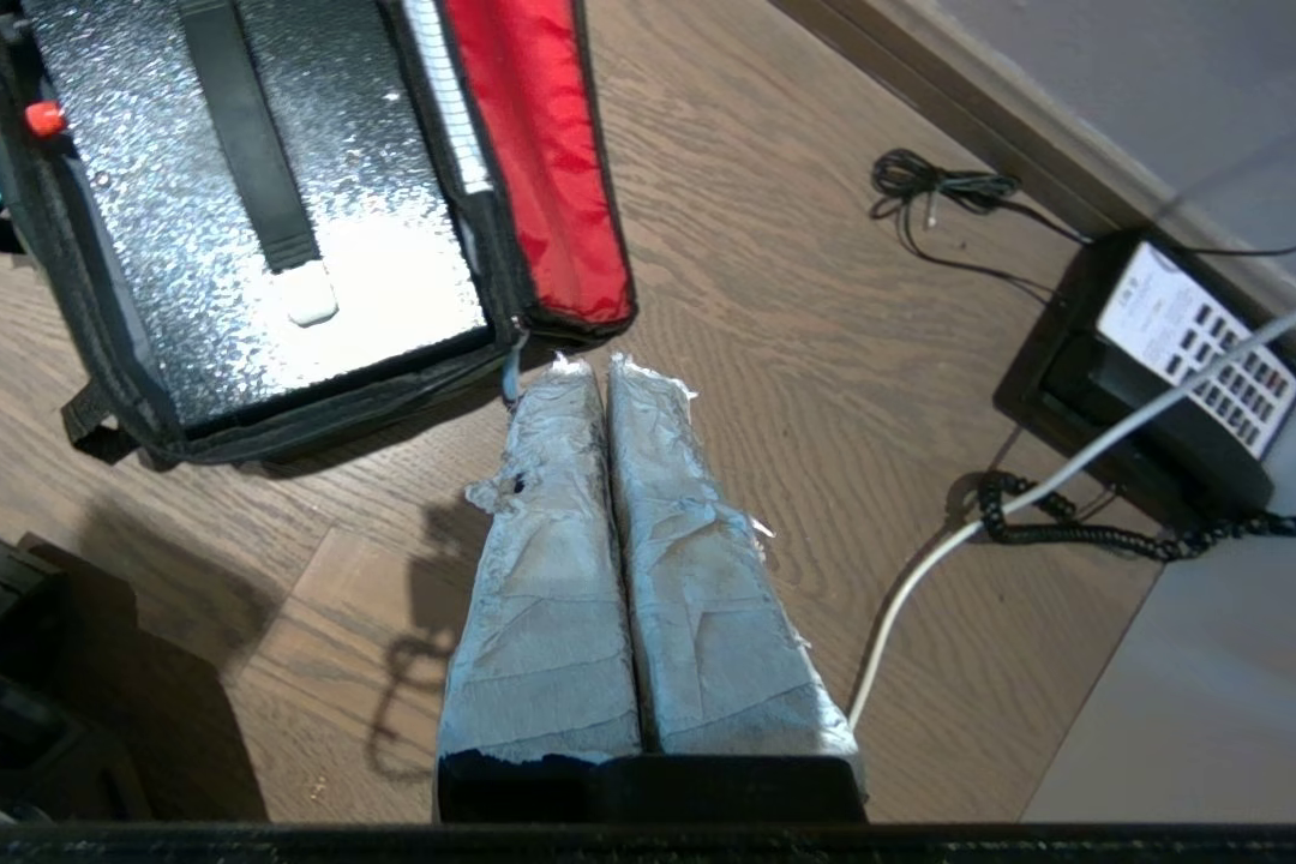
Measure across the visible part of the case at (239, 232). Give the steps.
Physical span ~ 36.1 cm
Endpoints: (16, 232), (622, 232)
Apparent span = 622 - 16 = 606 px
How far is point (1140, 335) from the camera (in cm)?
59.4
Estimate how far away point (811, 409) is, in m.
0.619
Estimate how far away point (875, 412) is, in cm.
62.7
